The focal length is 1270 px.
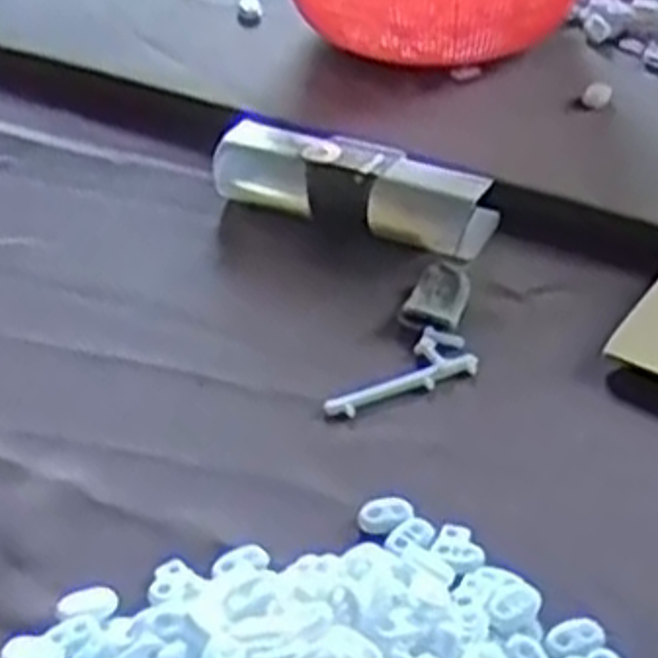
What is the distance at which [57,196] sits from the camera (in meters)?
0.756

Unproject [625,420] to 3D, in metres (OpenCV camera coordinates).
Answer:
(0.135, 0.042, 0.567)

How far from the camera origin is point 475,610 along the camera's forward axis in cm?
46.3

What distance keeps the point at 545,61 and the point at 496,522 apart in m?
0.411

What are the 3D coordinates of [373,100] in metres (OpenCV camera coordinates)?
(0.029, -0.146, 0.819)

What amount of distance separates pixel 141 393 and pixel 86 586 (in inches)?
5.04

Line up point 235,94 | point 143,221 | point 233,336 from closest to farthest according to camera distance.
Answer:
point 233,336, point 143,221, point 235,94

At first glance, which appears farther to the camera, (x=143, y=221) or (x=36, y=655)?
(x=143, y=221)

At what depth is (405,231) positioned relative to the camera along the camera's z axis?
2.227ft

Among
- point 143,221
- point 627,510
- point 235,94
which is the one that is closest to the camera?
point 627,510

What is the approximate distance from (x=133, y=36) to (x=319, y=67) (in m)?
0.148

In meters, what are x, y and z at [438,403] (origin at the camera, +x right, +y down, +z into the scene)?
(0.051, 0.034, 0.583)

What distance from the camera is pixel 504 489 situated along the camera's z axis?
0.528 m

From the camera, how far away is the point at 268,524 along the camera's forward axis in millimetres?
523

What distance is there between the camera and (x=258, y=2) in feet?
2.981

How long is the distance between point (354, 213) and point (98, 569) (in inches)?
10.27

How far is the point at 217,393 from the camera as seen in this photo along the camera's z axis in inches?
23.62

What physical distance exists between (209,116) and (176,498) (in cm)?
33.3

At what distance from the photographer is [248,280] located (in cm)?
67.8

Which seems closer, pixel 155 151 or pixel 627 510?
pixel 627 510

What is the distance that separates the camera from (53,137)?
80.8 cm

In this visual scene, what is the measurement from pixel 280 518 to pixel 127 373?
133mm

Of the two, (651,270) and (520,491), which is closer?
(520,491)
